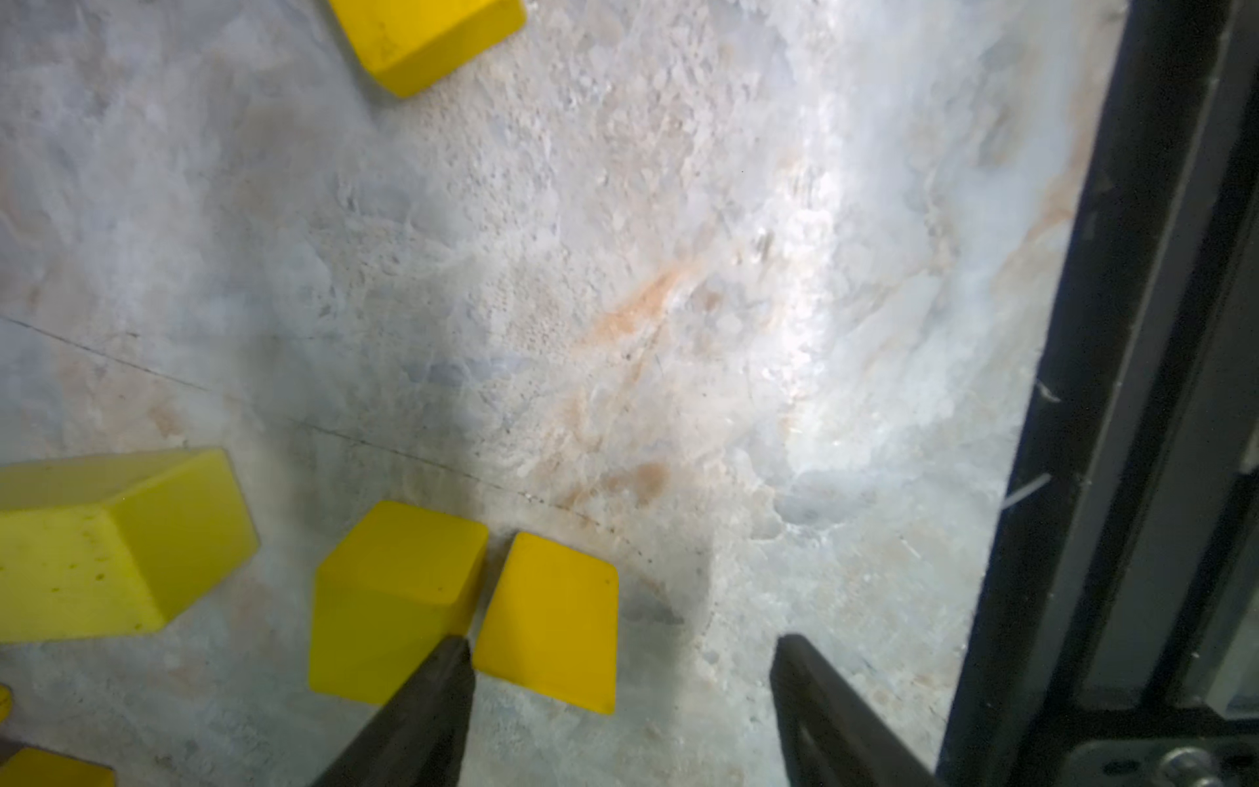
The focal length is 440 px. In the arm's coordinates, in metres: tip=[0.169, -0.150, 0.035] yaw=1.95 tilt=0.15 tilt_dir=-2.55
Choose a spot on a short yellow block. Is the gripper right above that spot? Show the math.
Short yellow block: pixel (400, 578)
Going straight down, the gripper lands at: (626, 562)
Gap right in the picture: about -0.047 m
Gap up in the picture: about 0.013 m, after correcting for the viewing angle (in raw pixels, the point is below the landing spot)
Picture right, in the arm's axes = (cos(yaw), sin(yaw)) = (cos(1.95), sin(1.95)) = (-0.370, 0.929)
Picture up, in the arm's axes = (-sin(yaw), cos(yaw)) = (-0.929, -0.370)
Move = gap right * picture right + gap up * picture up = -0.047 * (-0.370, 0.929) + 0.013 * (-0.929, -0.370) = (0.005, -0.048) m
Target = tip + move = (0.169, -0.150) + (0.005, -0.048) = (0.174, -0.198) m
Distance to move = sqrt(0.005^2 + (-0.048)^2) = 0.048 m
Lined up (within 0.02 m)? 0.048 >= 0.02, so no
